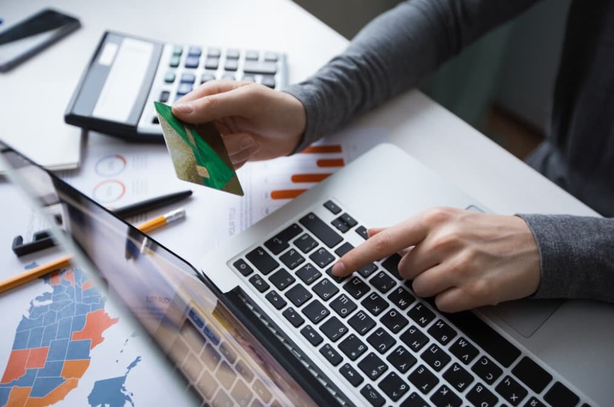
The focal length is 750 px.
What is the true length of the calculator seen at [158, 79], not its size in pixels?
Approx. 19.3 centimeters

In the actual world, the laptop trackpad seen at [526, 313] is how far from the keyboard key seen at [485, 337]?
Approx. 3.8 centimeters

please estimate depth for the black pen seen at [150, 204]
Approx. 59.4 centimeters

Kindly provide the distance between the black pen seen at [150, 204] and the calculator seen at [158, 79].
Approx. 13.0 centimeters

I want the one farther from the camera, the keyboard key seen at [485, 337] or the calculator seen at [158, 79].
The calculator

